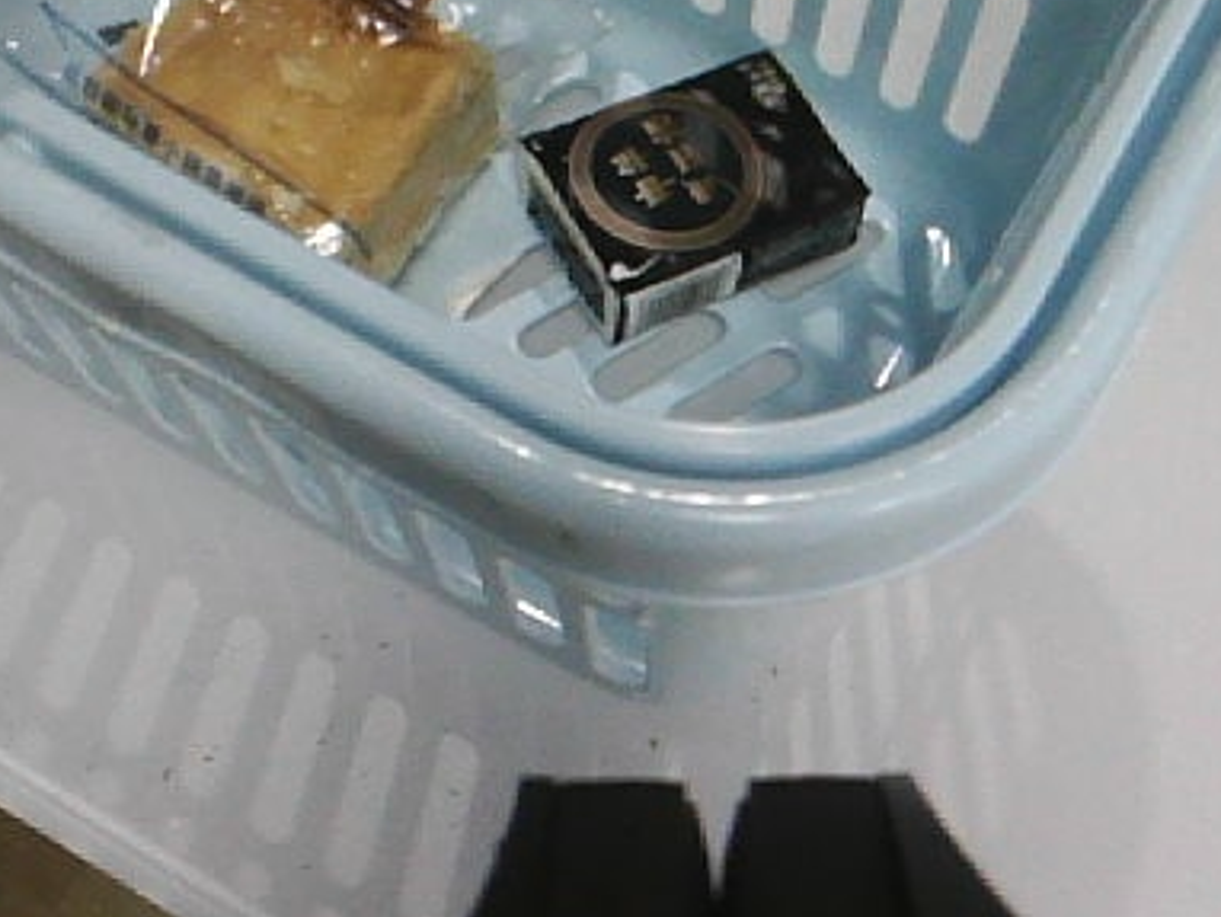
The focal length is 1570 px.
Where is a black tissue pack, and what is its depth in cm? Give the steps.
Pixel: (695, 193)
Endpoints: (554, 244), (833, 141)
Size in the image = sqrt((833 - 554)^2 + (244 - 141)^2) = 297 px
True size ≈ 7.8 cm
Depth = focal length * true size / size in the image = 1570 * 7.8 / 297 = 41.2 cm
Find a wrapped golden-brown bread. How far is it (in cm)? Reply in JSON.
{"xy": [302, 81], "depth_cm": 37.6}
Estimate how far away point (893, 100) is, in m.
0.411
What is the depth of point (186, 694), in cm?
36.2
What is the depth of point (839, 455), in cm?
19.1
